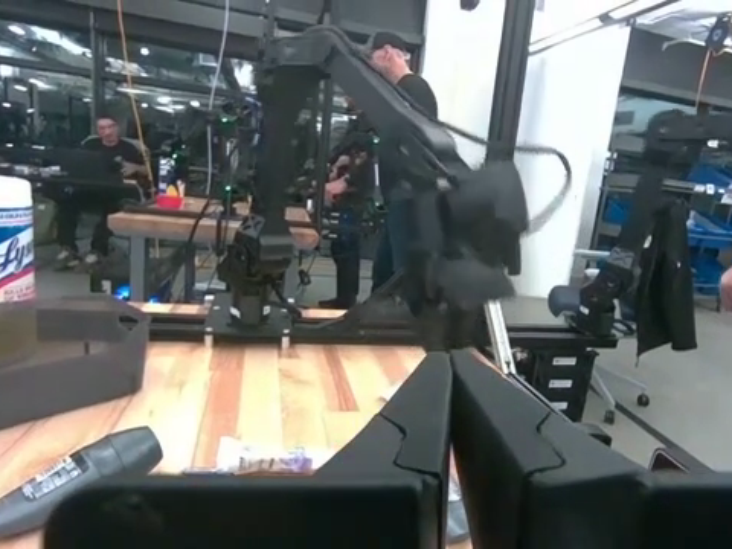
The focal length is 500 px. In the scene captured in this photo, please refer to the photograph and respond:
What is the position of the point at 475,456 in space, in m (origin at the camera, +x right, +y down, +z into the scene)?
(0.018, 0.030, 0.080)

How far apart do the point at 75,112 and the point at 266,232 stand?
14.311ft

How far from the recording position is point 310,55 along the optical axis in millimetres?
616

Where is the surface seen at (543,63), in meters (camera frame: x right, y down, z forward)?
(1.439, -1.711, 3.888)

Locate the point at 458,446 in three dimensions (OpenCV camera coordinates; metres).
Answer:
(0.017, 0.032, 0.090)

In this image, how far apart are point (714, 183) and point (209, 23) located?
493.2cm

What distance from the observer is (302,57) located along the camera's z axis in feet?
2.04

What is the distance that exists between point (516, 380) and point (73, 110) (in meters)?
4.63

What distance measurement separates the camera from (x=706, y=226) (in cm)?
458.9

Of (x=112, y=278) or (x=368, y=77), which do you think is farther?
(x=112, y=278)

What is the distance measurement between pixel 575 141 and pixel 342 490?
439.1 cm

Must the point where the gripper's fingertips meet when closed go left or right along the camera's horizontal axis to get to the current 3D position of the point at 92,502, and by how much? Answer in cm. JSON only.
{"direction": "left", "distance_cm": 3.9}

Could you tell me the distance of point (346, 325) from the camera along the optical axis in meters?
0.77

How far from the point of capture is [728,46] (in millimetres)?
4557

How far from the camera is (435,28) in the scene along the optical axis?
177.46 inches

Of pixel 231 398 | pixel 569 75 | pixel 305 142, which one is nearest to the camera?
pixel 231 398

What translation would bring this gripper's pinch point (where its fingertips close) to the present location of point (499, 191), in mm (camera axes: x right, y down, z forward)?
(113, -102, 372)

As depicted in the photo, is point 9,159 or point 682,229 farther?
point 9,159

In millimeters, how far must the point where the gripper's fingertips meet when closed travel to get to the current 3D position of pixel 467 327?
446

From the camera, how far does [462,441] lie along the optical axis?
0.09 meters

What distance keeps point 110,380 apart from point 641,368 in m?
3.32

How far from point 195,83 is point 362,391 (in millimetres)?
4474

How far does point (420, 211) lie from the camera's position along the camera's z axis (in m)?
0.52

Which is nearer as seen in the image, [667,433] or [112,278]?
[667,433]

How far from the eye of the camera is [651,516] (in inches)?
1.33

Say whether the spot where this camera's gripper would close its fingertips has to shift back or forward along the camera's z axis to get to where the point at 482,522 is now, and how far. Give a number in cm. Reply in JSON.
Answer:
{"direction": "back", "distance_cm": 3.1}

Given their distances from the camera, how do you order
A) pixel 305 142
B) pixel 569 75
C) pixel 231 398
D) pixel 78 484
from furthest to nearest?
pixel 569 75, pixel 305 142, pixel 231 398, pixel 78 484
